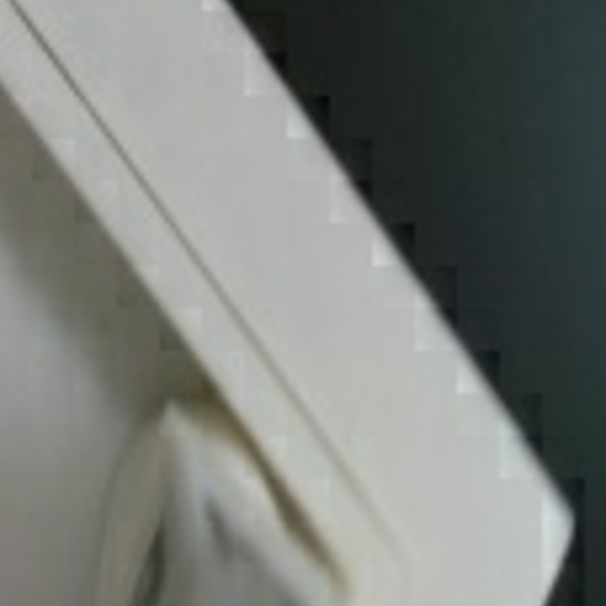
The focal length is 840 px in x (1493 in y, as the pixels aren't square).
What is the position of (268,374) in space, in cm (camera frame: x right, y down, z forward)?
(-0.5, 0.6, 13.4)

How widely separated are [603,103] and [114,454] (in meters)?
0.104

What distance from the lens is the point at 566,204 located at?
0.574 feet

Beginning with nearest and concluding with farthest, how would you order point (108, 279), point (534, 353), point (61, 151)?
point (61, 151) < point (108, 279) < point (534, 353)

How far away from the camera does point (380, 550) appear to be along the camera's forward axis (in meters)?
0.139

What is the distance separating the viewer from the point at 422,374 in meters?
0.139

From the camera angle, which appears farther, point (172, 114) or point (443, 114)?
point (443, 114)

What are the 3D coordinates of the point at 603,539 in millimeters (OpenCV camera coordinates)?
(61, 27, 179)

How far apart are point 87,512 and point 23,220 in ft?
0.109

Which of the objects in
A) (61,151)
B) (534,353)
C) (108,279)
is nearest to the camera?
(61,151)

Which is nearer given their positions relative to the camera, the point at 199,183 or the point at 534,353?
the point at 199,183

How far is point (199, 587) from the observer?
77mm

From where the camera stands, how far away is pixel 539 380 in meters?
0.175

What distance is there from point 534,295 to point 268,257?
0.216 feet

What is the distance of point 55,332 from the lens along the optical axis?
0.500ft

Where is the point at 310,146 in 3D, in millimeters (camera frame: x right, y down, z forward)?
(1, -14, 133)

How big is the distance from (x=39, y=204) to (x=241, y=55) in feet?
0.149

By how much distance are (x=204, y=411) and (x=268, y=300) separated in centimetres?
2.1

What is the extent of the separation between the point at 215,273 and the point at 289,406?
0.017 m

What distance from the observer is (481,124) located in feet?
0.560

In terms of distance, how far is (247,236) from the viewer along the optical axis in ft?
0.433

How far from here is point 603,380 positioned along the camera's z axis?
0.178m

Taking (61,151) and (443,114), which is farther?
(443,114)
